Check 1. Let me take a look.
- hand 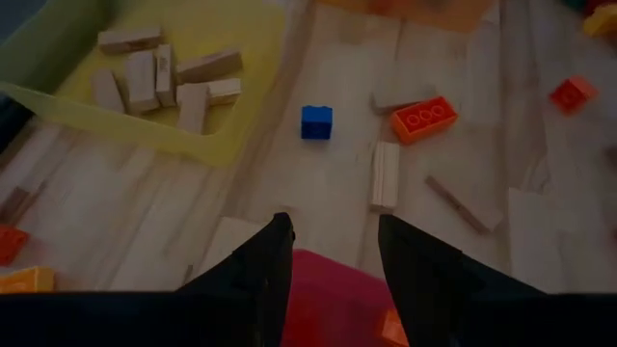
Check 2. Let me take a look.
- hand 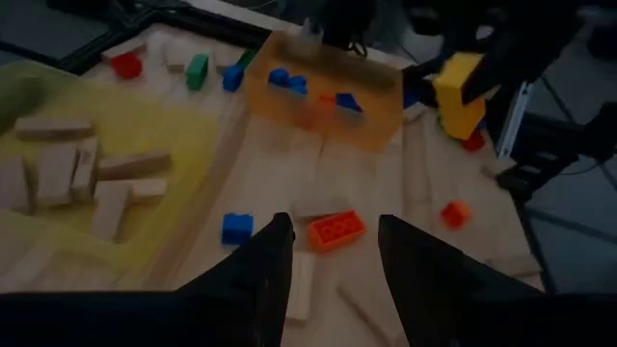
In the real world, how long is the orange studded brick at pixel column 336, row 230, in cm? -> roughly 7.2 centimetres
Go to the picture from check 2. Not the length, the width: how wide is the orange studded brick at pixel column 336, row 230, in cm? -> roughly 3.9 centimetres
